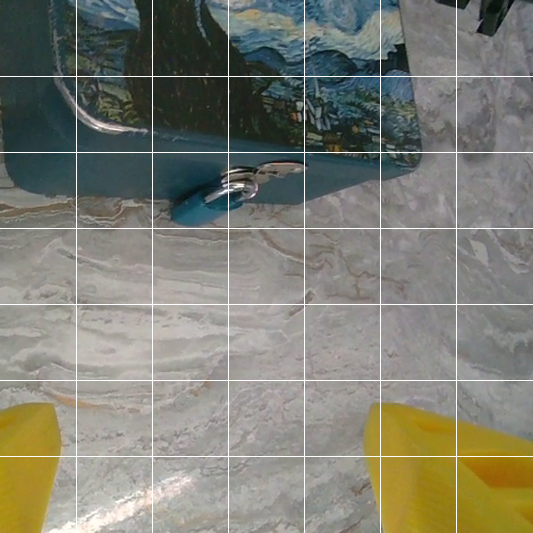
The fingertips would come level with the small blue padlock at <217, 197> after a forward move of 11.5 cm.
